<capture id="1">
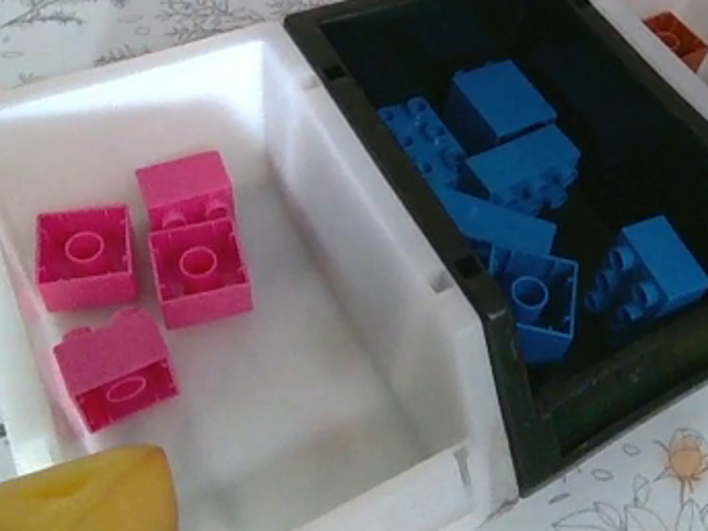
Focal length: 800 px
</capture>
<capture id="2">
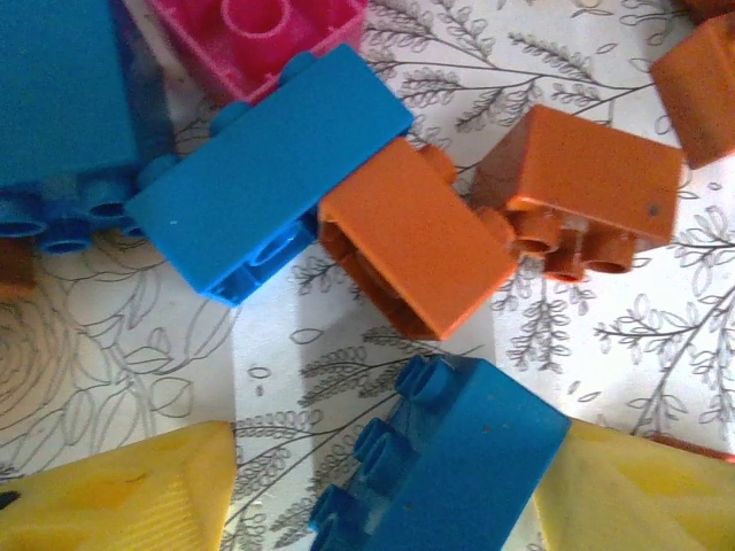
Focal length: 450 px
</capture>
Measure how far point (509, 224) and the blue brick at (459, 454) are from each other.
42 mm

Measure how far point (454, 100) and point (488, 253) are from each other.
56 mm

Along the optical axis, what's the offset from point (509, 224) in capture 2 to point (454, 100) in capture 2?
31 mm

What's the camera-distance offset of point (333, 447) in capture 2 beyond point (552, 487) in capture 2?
21 mm

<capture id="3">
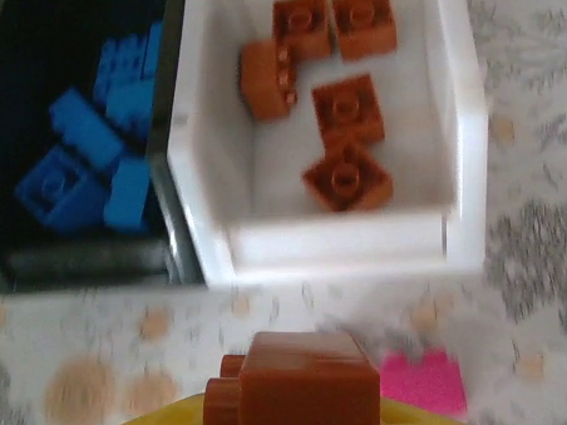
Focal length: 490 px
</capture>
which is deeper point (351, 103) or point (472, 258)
Point (351, 103)

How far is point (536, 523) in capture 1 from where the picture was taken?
277 mm

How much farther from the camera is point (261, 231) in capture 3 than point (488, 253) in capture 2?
135 mm

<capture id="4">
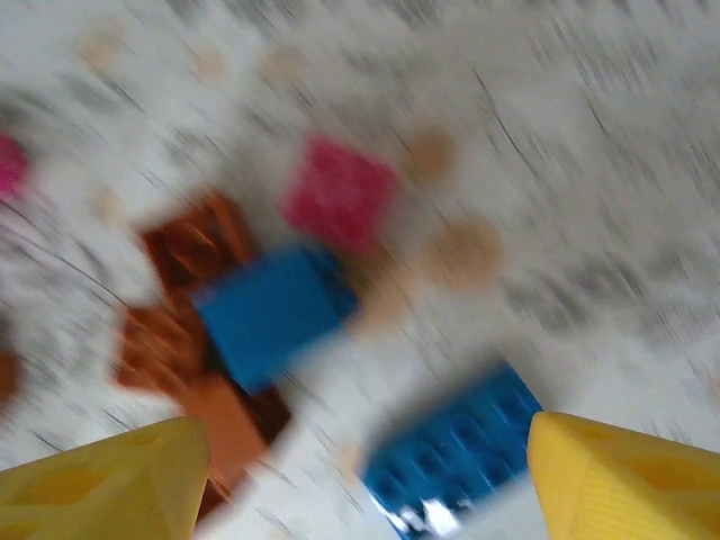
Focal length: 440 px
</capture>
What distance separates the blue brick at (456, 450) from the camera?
142 mm

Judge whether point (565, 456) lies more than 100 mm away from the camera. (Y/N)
N

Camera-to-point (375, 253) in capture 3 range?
207 mm

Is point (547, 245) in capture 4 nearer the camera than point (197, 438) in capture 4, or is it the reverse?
Point (197, 438) in capture 4

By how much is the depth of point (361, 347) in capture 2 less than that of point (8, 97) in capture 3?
160 mm

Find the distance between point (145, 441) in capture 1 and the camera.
287 mm

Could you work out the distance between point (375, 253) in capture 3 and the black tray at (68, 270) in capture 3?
148 mm

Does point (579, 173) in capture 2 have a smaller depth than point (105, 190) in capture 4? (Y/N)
Y

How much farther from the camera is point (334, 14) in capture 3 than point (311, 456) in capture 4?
118 mm

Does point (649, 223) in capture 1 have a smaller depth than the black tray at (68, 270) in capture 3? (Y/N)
N

